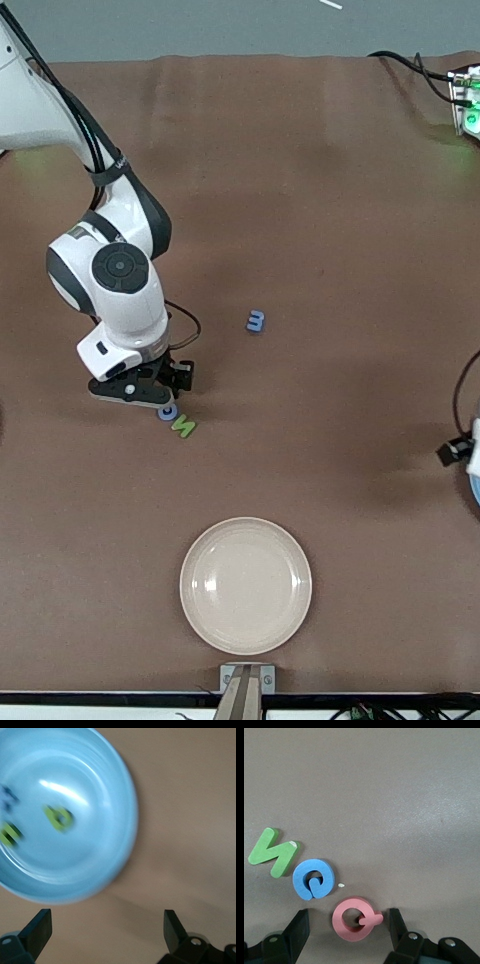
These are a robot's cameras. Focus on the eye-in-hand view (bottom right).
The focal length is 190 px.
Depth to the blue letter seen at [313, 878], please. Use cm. About 14.5 cm.
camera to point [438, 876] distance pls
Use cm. Approximately 15.2 cm.
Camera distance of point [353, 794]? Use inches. It's about 6.1 in away.
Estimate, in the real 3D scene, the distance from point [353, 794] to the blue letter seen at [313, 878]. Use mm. Around 74 mm.
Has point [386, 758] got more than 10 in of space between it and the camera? no
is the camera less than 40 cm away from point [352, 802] yes
